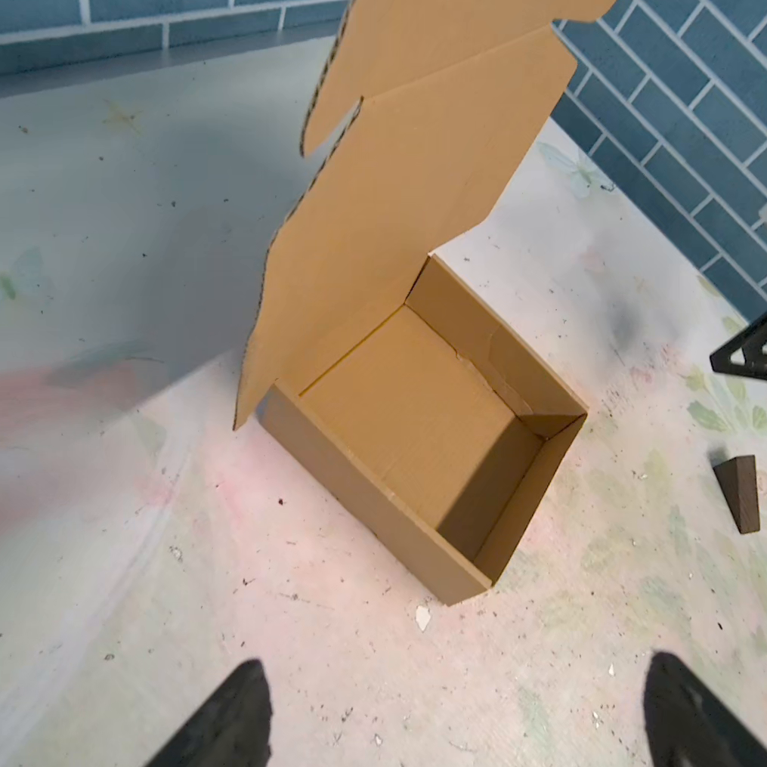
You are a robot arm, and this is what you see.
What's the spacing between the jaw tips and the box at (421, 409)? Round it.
26 centimeters
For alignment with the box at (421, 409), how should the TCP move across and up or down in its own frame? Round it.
left 3 centimeters, down 9 centimeters
